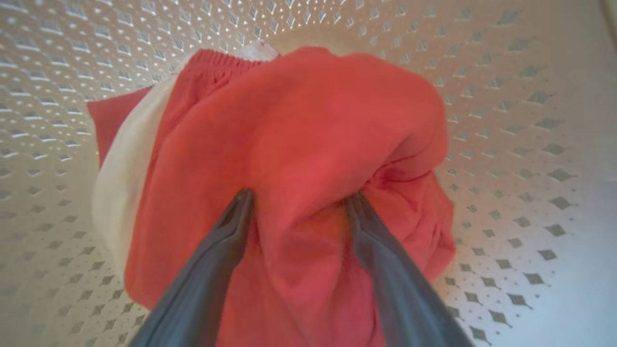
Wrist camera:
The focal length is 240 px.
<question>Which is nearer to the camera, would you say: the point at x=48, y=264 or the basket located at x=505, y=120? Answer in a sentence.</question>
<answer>It looks like the basket located at x=505, y=120 is nearer.</answer>
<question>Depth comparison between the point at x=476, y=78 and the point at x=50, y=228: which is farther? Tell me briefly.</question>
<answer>Probably the point at x=50, y=228.</answer>
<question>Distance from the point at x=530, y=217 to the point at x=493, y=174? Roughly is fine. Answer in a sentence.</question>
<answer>I get 26 millimeters.</answer>
